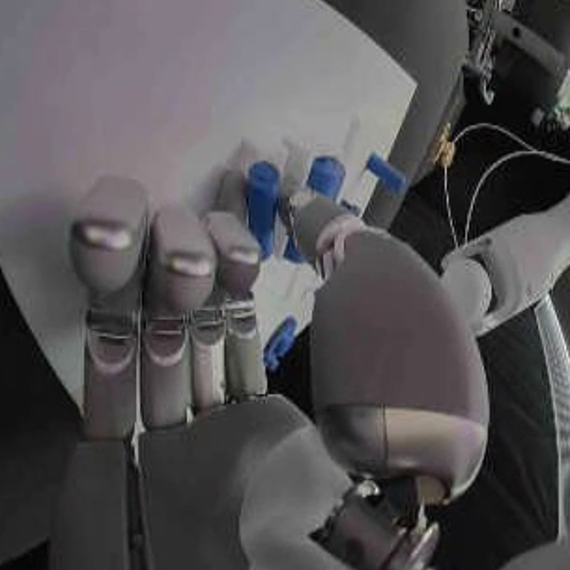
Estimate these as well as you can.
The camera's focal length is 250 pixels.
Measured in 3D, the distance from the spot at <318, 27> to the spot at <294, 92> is 0.032 m.
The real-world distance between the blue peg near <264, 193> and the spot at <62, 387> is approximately 0.140 m.
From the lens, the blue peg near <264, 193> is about 0.113 m away.
